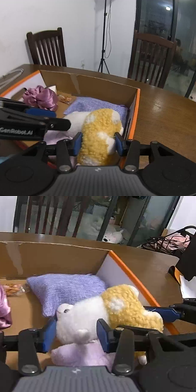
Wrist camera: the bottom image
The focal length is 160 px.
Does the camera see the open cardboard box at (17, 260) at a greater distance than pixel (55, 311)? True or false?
true

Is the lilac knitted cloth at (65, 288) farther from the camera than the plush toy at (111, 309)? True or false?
true

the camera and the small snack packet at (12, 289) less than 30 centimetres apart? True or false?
true

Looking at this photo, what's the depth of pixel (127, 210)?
2.502 metres

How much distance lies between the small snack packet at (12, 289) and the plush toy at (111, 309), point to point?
0.155 metres

